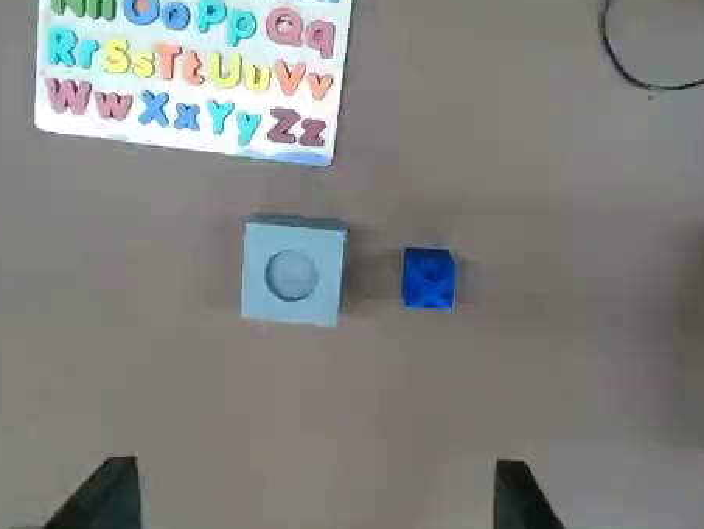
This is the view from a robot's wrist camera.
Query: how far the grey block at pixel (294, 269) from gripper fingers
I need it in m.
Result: 0.409
